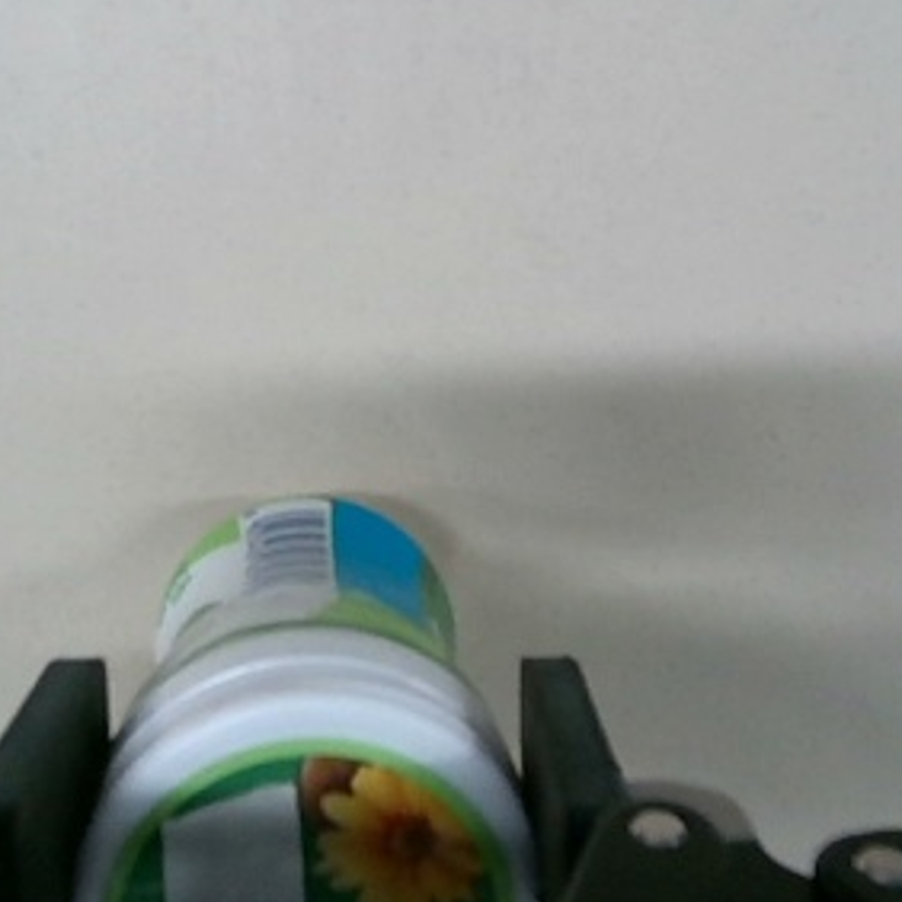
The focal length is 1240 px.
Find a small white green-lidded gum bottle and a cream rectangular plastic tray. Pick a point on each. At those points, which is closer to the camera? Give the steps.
Small white green-lidded gum bottle: at (305, 852), depth ~ 13.4 cm
Cream rectangular plastic tray: at (833, 254), depth ~ 23.0 cm
Depths: 13.4 < 23.0
Closer: small white green-lidded gum bottle
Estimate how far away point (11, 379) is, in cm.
23.3
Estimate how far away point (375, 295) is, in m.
0.232
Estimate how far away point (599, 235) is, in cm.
23.1
